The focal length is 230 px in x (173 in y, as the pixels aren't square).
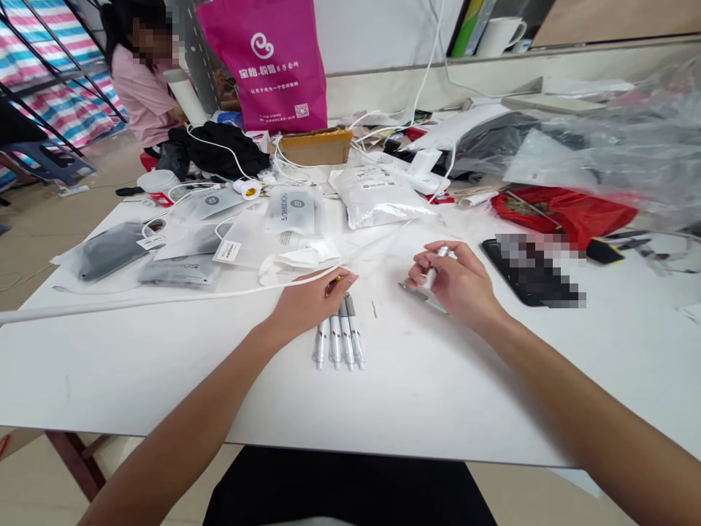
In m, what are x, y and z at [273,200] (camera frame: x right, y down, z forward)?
(-0.174, -0.183, 0.489)

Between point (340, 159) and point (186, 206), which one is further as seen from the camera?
point (340, 159)

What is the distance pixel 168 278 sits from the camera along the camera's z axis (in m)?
0.358

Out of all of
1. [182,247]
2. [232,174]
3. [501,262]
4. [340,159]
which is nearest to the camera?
[182,247]

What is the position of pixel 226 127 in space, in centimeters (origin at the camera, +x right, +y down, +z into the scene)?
(-33.1, -47.9, 56.9)

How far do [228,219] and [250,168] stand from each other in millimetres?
238

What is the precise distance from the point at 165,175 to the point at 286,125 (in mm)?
472

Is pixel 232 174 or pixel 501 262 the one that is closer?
pixel 501 262

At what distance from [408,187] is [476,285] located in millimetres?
324

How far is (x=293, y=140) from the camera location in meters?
0.568

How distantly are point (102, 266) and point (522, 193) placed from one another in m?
0.863

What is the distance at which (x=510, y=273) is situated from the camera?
1.536 ft

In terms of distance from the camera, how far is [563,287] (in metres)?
0.439

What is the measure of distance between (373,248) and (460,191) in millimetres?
298

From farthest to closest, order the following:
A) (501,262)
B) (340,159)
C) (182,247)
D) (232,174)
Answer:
(340,159) → (232,174) → (501,262) → (182,247)

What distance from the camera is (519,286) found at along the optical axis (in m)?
0.464

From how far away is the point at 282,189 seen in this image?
1.652ft

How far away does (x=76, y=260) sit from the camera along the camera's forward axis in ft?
1.167

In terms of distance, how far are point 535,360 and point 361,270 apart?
25.7 centimetres

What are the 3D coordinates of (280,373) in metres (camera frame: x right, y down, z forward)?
(-0.095, 0.198, 0.293)

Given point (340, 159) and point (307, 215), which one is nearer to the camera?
point (307, 215)

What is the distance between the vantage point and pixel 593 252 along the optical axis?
47.8cm

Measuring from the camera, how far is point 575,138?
59.3cm
